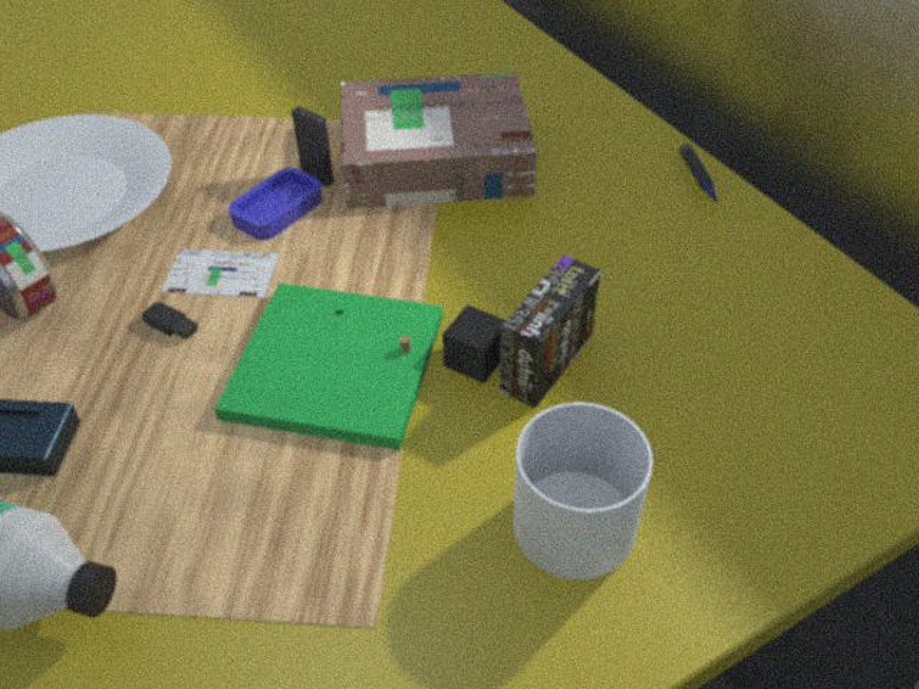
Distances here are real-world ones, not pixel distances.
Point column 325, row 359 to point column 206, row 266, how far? 16.5 centimetres
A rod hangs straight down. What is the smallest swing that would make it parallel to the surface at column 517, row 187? 0°
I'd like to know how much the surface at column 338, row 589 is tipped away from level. 0°
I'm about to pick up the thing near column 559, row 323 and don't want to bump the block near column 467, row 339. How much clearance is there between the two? 1.3 centimetres
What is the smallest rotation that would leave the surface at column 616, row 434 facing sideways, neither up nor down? 0°
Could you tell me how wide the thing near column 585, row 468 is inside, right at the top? 7.7 centimetres
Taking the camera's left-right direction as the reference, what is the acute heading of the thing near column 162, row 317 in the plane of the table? 32°
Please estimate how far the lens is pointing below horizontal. 46°
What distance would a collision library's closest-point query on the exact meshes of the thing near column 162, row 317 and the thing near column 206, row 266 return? 2.0 centimetres
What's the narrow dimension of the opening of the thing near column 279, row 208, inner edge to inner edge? 3.6 centimetres
